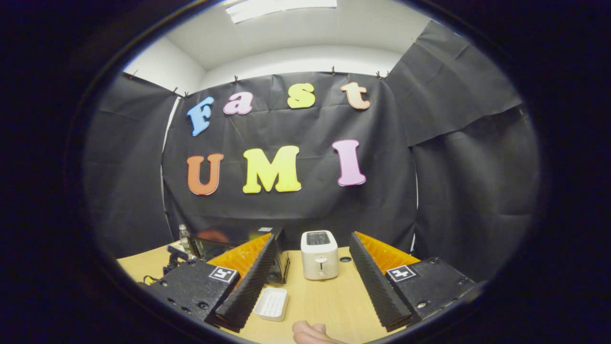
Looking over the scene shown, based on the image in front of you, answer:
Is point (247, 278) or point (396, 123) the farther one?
point (396, 123)

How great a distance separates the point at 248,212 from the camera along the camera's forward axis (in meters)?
0.826

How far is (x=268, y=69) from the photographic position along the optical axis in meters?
1.036

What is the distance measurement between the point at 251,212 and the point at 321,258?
0.556 metres

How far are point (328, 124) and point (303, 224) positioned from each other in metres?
0.686

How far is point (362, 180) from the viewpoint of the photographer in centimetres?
82.7

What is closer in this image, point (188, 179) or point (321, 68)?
point (188, 179)

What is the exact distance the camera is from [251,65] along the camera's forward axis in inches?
40.92

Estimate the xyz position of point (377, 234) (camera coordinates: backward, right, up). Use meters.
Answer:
(-0.789, 0.426, -0.402)

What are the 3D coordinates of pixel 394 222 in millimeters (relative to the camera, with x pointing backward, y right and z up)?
(-788, 541, -330)

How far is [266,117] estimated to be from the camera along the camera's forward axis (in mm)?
911

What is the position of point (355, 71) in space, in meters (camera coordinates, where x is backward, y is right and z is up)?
(-0.988, 0.424, 1.027)

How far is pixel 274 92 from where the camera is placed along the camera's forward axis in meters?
0.933

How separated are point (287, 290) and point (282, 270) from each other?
0.089 meters

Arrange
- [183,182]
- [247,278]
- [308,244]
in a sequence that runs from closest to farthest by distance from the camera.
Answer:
[247,278] → [308,244] → [183,182]

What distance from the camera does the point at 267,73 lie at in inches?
40.24

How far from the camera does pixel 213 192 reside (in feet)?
2.706

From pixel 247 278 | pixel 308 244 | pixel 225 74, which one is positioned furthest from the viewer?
pixel 225 74

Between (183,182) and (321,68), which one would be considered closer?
(183,182)

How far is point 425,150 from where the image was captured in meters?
0.676

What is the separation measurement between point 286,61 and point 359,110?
36.52 inches

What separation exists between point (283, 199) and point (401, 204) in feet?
2.335

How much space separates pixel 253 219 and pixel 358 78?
138.5 centimetres
